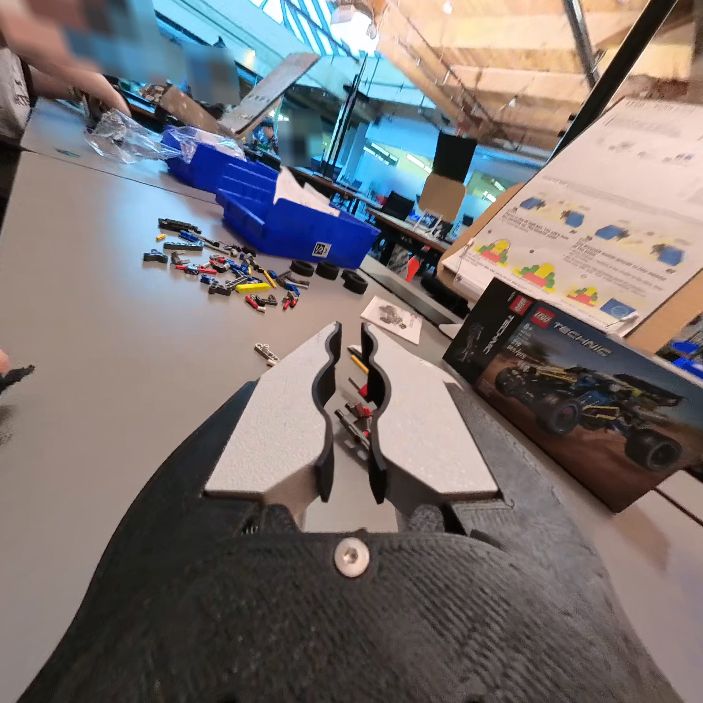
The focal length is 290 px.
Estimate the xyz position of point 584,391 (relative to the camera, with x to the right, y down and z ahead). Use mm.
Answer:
(249, 43, 315)

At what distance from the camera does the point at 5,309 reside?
21.0cm

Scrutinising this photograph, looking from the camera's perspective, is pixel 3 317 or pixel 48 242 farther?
pixel 48 242

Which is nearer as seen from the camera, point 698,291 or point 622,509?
point 622,509

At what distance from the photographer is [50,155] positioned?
0.528 meters

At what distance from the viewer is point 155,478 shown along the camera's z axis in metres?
0.066

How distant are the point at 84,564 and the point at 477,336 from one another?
0.420 meters

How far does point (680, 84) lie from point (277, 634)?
622.3 centimetres

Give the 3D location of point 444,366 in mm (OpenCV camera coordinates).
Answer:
(142, 23, 448)

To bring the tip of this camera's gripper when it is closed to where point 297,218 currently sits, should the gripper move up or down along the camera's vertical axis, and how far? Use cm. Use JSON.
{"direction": "up", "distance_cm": 22.6}

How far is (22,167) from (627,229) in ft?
2.906

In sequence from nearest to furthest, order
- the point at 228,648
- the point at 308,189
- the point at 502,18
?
1. the point at 228,648
2. the point at 308,189
3. the point at 502,18

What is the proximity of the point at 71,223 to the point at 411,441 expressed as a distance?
47.5cm

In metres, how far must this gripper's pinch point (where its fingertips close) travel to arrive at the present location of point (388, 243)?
2.701

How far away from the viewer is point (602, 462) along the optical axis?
304 millimetres

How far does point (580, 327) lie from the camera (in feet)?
1.046

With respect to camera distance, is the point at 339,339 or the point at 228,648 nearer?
the point at 228,648

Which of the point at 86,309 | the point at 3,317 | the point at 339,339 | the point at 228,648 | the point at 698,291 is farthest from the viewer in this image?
the point at 698,291

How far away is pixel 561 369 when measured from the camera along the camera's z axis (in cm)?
33.2

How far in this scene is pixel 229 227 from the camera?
0.595 metres

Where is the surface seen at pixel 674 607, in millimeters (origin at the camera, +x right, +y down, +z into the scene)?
(249, 198, 228)

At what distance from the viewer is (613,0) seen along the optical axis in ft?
9.923

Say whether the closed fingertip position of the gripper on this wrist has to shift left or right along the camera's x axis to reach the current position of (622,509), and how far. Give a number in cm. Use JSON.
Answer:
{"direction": "right", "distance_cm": 26.9}

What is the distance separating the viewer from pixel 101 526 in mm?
132

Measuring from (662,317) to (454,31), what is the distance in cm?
628.9

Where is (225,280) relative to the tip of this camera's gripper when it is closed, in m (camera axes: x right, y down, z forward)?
(-0.167, -0.079, 0.237)

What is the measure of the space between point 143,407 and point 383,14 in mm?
6546
